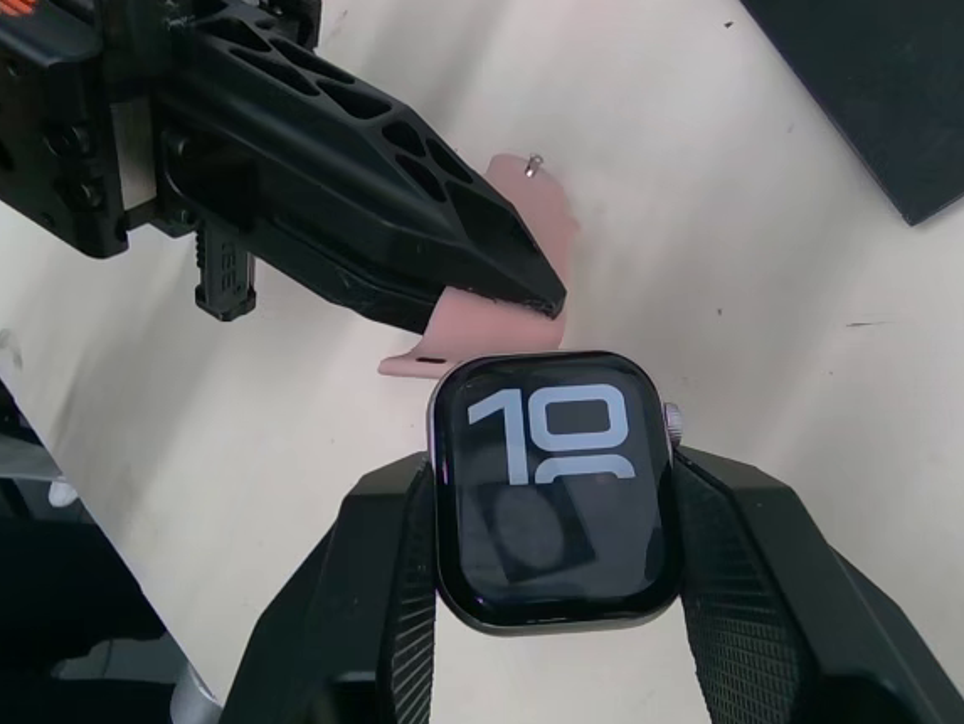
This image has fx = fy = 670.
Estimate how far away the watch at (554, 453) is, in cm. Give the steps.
Real span ≈ 4.0 cm
Opposite edges: (548, 355), (566, 628)
Span in pixels = sqrt((566 - 548)^2 + (628 - 355)^2) = 274 px
Distance from the camera = focal length * real span / span in pixels = 670 * 4.0 / 274 = 9.8 cm
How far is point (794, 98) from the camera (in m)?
0.160
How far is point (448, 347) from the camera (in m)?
0.115
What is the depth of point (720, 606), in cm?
7.7
